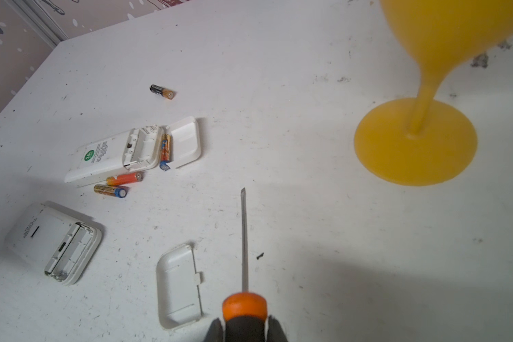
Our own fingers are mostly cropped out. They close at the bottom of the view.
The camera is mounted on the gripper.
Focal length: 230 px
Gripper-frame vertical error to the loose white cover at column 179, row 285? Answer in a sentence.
The gripper should go 4.9 cm down.
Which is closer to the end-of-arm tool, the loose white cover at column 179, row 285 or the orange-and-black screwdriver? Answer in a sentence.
It's the orange-and-black screwdriver.
